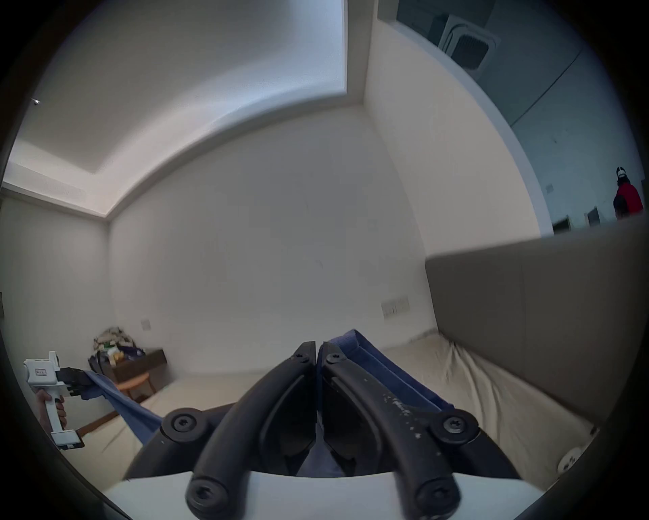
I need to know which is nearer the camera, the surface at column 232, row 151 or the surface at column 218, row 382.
The surface at column 218, row 382.
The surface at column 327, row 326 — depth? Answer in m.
Roughly 1.162 m.
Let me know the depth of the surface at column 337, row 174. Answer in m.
Roughly 1.220 m.
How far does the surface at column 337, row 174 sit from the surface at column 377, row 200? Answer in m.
Roughly 0.323 m.
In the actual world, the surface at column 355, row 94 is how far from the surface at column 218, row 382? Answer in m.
Roughly 2.394 m.
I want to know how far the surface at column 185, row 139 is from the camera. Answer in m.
Roughly 1.216 m.
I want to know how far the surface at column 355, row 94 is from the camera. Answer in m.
Roughly 1.147 m.
